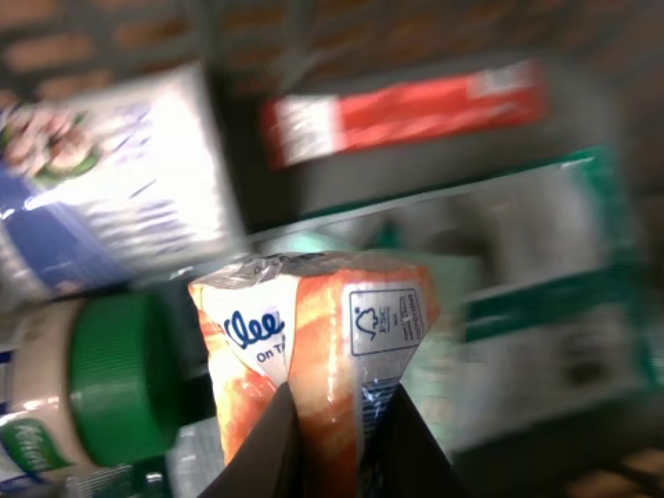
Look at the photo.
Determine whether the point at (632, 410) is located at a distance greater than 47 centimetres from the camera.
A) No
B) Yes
A

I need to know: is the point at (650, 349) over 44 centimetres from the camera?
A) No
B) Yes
A

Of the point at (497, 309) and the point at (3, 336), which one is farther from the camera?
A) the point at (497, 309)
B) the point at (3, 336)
A

